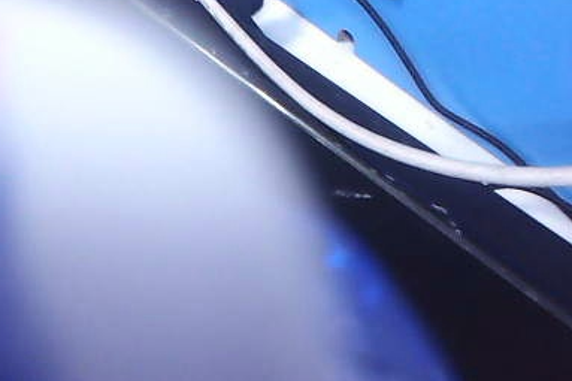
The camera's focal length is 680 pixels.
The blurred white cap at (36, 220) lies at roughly 22.2cm from the camera.
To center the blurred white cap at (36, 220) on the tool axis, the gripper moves 5.4cm left and 6.9cm down.
